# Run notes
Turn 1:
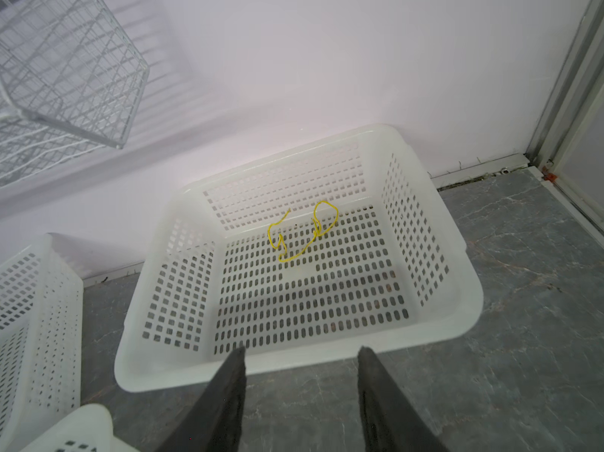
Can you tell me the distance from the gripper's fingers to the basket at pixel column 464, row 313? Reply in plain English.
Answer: The distance separating the basket at pixel column 464, row 313 from the fingertips is 6.2 in.
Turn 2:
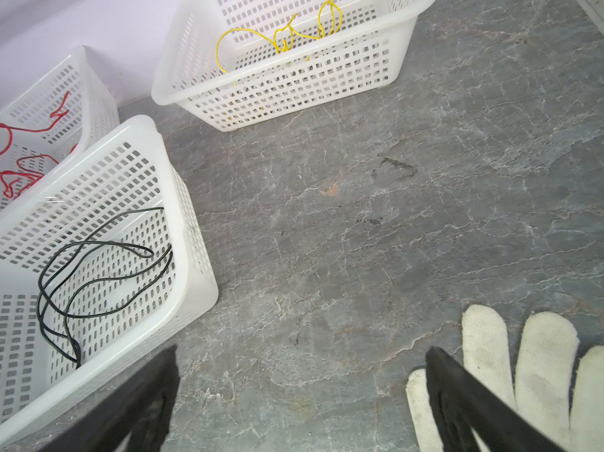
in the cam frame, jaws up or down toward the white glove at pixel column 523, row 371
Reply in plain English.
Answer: In my own camera frame, to point at the white glove at pixel column 523, row 371 I have to go down.
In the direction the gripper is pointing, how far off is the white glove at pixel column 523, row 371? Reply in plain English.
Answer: Looking down the gripper's axis, the fingertips are behind the white glove at pixel column 523, row 371 by 2.2 in.
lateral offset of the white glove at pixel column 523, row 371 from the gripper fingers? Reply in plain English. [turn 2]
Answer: I need to move sideways to line up with the white glove at pixel column 523, row 371, and the move is 6.6 in right.
